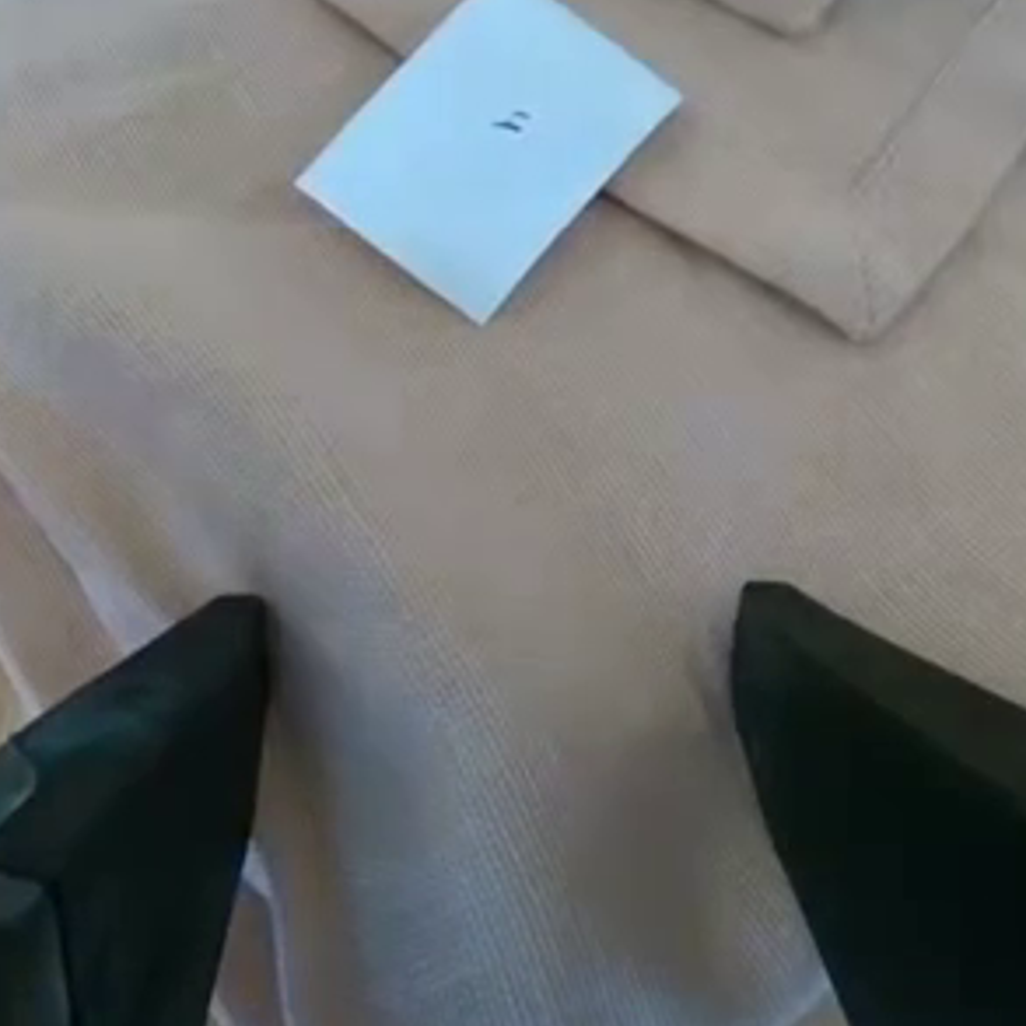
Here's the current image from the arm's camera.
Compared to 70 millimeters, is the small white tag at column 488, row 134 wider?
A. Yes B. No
B

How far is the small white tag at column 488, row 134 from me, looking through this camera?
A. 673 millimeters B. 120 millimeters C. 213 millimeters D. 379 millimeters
B

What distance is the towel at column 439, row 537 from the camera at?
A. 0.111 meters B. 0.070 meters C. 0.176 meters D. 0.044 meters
A

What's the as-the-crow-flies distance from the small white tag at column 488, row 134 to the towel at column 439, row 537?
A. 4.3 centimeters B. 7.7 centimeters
A

